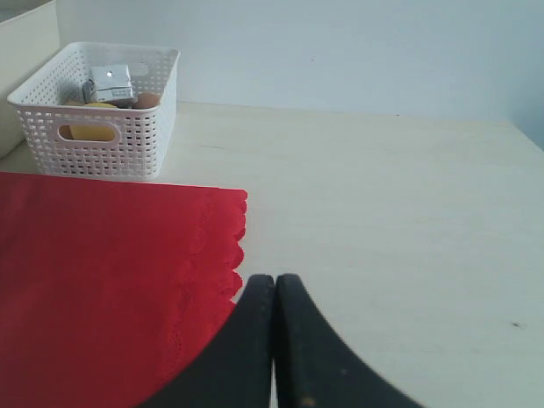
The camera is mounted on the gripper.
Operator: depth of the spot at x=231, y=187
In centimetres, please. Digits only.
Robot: 48.9
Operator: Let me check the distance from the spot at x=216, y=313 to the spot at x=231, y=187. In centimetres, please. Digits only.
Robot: 18.6
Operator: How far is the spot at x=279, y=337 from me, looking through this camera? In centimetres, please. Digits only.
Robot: 10.0
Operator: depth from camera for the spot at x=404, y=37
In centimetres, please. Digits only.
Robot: 61.5
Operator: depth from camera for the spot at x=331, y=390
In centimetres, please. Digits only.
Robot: 6.8
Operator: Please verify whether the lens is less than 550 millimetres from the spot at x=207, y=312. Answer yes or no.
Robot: Yes.
